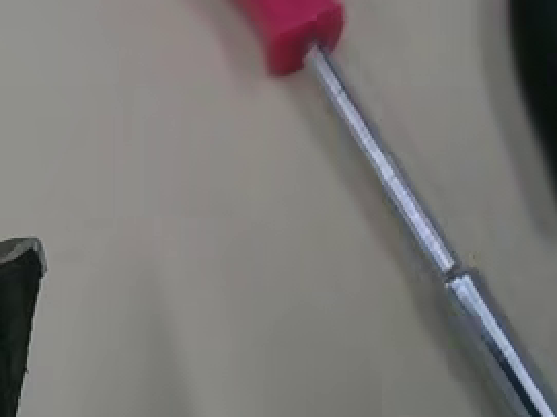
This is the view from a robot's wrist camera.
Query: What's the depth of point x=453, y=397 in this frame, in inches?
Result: 5.9
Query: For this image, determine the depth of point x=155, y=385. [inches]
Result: 5.9
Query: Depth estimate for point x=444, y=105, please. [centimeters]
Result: 17.2
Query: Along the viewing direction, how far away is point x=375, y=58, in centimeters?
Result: 17.6
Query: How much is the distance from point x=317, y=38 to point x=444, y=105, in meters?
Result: 0.031
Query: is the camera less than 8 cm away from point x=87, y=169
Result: No.
